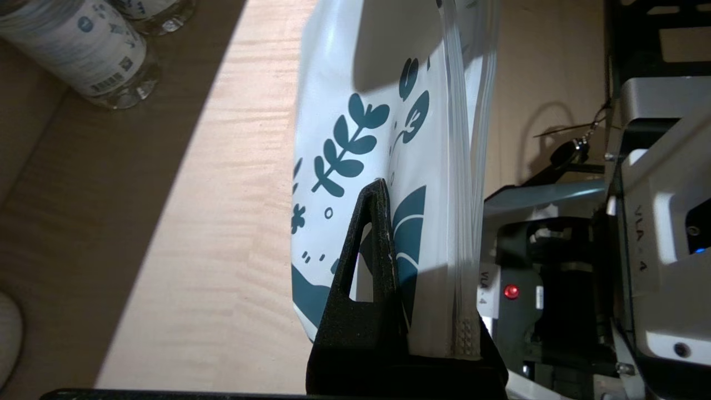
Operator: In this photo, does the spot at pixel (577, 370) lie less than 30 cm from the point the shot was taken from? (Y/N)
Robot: N
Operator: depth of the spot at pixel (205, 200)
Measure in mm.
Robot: ~262 mm
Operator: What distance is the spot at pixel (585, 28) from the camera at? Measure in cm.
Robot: ~116.6 cm
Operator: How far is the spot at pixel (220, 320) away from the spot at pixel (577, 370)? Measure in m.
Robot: ~0.708 m
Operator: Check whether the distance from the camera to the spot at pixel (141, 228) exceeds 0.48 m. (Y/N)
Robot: N
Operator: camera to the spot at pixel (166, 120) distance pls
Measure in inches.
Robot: ~11.7 in
